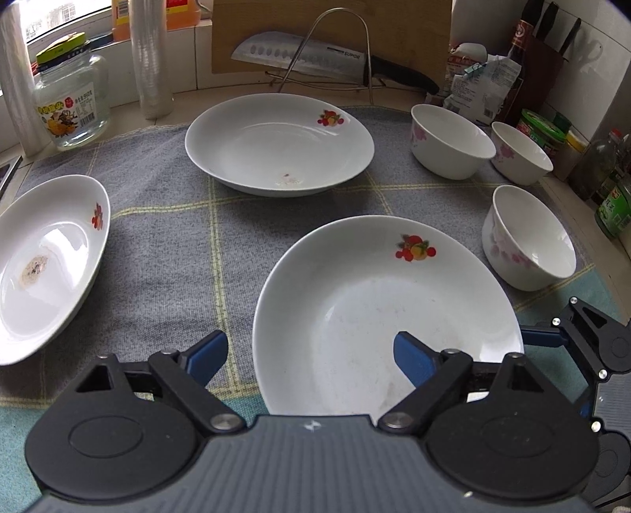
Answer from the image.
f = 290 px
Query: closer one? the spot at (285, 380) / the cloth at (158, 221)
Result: the spot at (285, 380)
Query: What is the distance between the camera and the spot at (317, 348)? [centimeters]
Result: 17.6 cm
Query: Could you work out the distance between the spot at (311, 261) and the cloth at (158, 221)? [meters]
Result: 0.134 m
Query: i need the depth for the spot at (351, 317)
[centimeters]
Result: 19.2 cm
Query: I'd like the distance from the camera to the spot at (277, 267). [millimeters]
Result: 172 mm
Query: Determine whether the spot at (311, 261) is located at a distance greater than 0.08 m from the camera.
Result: yes
